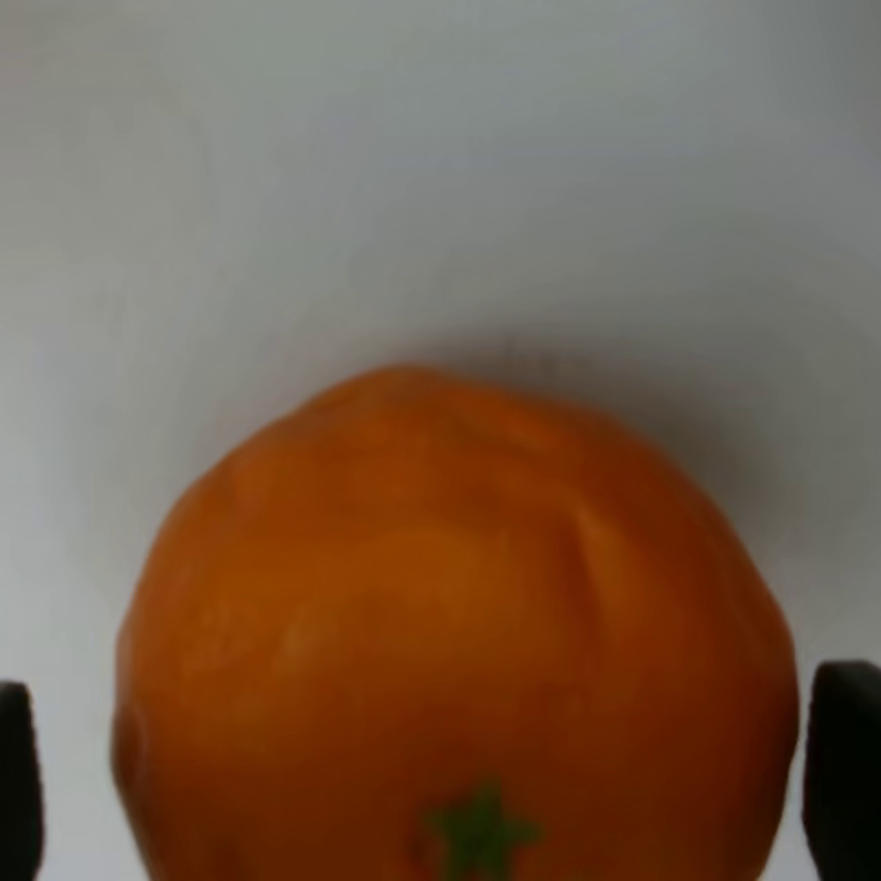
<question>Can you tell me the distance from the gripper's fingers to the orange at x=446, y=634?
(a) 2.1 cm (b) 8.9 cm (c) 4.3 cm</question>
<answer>a</answer>
